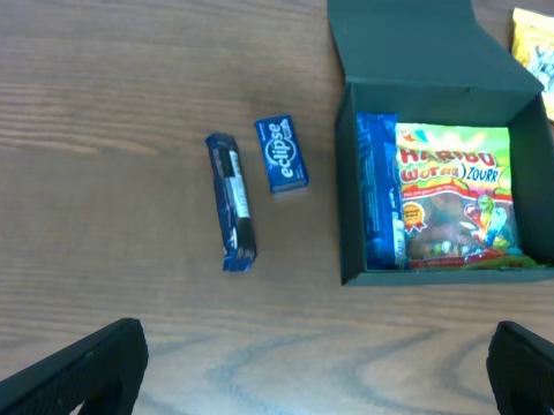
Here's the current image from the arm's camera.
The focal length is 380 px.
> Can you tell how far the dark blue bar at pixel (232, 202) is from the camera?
35.7 centimeters
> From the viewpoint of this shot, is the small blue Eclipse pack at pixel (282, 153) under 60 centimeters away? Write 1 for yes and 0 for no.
1
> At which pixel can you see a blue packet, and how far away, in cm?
(377, 190), 34.7 centimeters
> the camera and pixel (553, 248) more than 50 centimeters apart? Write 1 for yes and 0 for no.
0
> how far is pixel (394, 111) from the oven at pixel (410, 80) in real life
I can't find the oven in this picture.
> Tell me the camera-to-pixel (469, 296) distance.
35.9 centimeters
